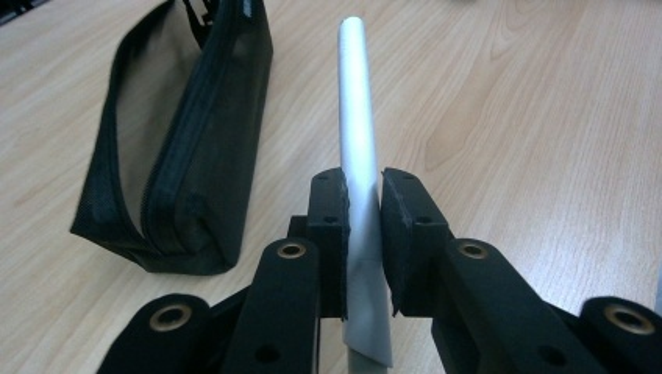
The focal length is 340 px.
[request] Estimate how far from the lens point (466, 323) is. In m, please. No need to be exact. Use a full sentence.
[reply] Point (466, 323) appears at a camera distance of 0.06 m.
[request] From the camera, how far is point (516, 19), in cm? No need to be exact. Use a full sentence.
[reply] Point (516, 19) lies at roughly 30 cm from the camera.
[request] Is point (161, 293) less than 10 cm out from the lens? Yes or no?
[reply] No.
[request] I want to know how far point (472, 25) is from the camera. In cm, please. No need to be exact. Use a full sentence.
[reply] In camera coordinates, point (472, 25) has a depth of 30 cm.
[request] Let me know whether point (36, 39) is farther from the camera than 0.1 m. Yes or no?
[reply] Yes.
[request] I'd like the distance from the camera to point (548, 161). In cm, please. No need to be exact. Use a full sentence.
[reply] Measured from the camera, point (548, 161) is 21 cm away.
